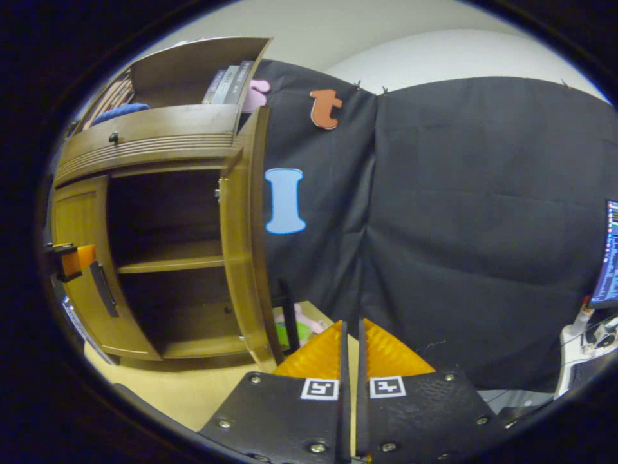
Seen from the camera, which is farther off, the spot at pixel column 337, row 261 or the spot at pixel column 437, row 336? spot at pixel column 337, row 261
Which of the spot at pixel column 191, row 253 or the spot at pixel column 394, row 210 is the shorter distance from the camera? spot at pixel column 191, row 253
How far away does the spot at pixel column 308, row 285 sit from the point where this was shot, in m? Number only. 0.979
